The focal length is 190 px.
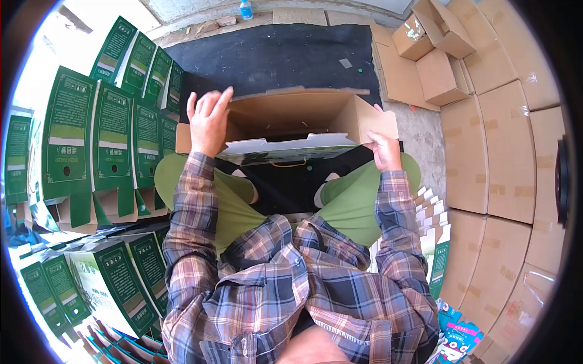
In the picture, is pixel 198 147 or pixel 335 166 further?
pixel 335 166

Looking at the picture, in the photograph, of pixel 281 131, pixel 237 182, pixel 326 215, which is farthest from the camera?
pixel 281 131

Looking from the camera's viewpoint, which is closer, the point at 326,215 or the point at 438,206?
the point at 326,215

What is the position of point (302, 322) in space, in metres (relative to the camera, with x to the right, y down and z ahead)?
(0.017, 0.154, 0.158)

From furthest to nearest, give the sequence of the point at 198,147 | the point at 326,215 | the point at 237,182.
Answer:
the point at 237,182
the point at 326,215
the point at 198,147

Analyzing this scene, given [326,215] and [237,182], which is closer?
[326,215]

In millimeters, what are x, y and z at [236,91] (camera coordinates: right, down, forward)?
(-234, -420, 784)

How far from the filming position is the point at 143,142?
40.1cm

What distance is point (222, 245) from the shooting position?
1.353 feet

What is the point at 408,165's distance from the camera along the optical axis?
1.275ft

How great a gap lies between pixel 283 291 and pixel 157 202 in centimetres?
44.9

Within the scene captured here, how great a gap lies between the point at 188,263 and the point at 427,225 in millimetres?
964

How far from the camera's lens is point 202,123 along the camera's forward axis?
0.987ft

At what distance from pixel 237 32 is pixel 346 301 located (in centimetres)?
115.8

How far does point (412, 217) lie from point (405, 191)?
5.8cm

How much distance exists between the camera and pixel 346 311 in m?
0.177

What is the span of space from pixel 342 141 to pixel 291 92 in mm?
142

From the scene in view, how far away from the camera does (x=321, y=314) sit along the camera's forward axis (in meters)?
0.159

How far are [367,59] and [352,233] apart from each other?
2.867 feet

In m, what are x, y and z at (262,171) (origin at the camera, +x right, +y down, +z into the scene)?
(-0.096, -0.038, 0.765)

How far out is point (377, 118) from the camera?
0.365 meters

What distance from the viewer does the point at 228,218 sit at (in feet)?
1.370

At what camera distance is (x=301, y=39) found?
0.735 meters
